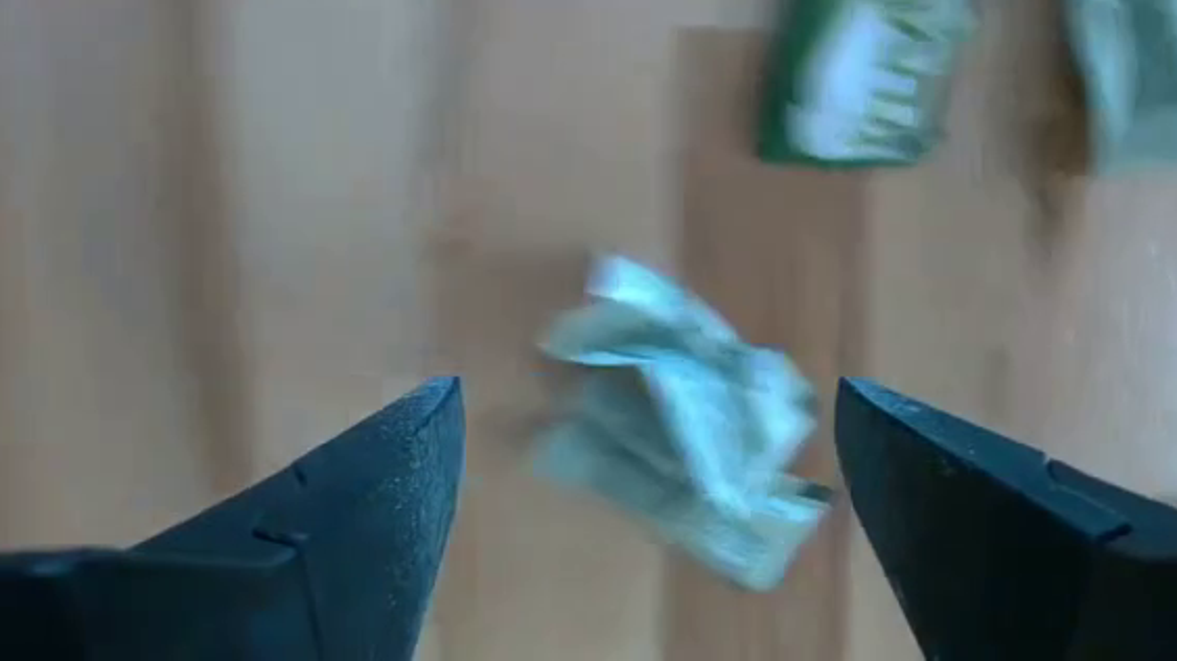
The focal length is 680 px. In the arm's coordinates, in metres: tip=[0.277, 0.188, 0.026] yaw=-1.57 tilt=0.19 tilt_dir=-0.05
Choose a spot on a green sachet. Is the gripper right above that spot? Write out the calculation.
Green sachet: pixel (879, 24)
Spot straight below the gripper: (648, 368)
Gap right in the image ≈ 0.044 m
Gap up in the image ≈ 0.065 m
Image right, in the arm's axes = (cos(yaw), sin(yaw)) = (cos(-1.57), sin(-1.57)) = (0.001, -1.000)
Image up, in the arm's axes = (-sin(yaw), cos(yaw)) = (1.000, 0.001)
Move = gap right × image right + gap up × image up = 0.044 × (0.001, -1.000) + 0.065 × (1.000, 0.001) = (0.065, -0.044) m
Goal = tip + move = (0.277, 0.188) + (0.065, -0.044) = (0.342, 0.144) m
Length of the move = √(0.065² + (-0.044)²) = 0.078 m
Lined up (within 0.02 m)? 0.078 ≥ 0.02, so no
